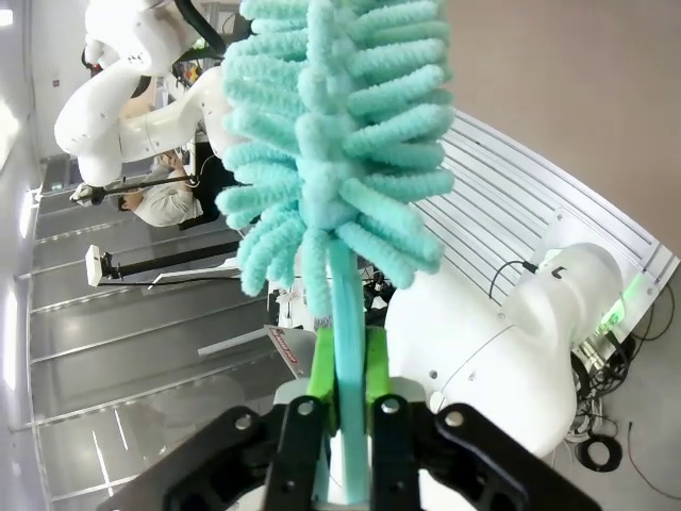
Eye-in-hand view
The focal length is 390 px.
* **depth to the teal fluffy duster @ 331,139:** 9.3 cm
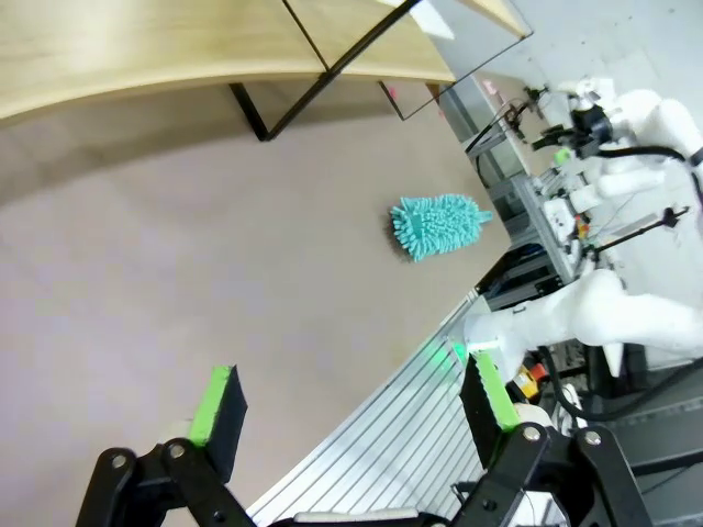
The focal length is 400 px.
* **depth to the duster @ 437,224:** 72.9 cm
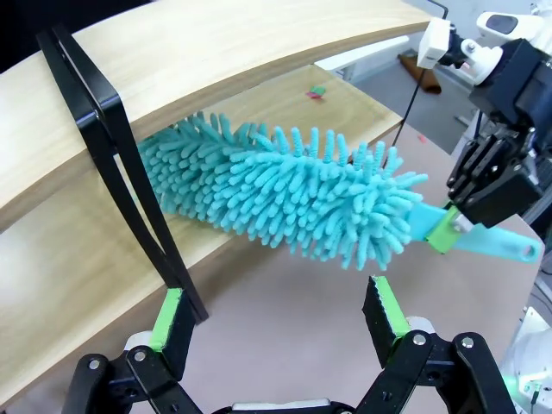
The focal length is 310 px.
* **depth to the duster @ 285,194:** 24.0 cm
